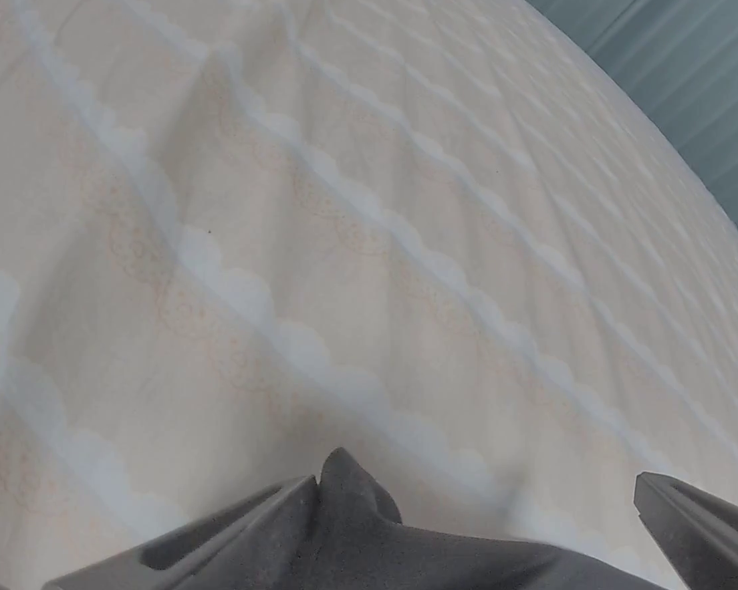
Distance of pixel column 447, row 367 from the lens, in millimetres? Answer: Pixel column 447, row 367 sits about 148 mm away.
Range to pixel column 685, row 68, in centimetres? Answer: Its depth is about 73.0 cm.
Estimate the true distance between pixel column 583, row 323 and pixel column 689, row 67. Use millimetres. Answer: Roughly 1325 mm in a straight line.
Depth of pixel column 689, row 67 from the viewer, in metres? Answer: Looks like 0.718 m.
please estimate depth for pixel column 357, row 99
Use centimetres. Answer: 21.7 cm from the camera.
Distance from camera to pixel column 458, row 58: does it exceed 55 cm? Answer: no
